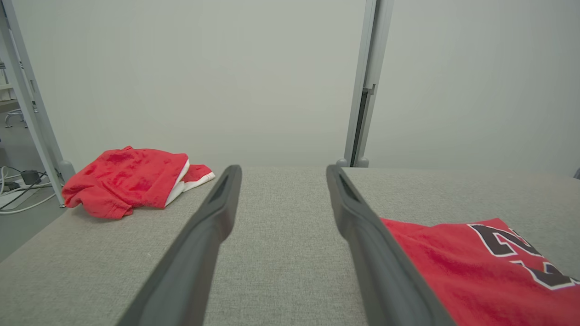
depth to point x=426, y=135 ... 78.2 cm.
point x=152, y=171 distance to camera ... 35.6 cm.
camera-to-point x=428, y=24 distance ... 64.0 cm.
distance to point x=326, y=38 minus distance to point x=278, y=212 ... 32.7 cm.
sensor-to-point x=283, y=70 distance ... 67.6 cm.
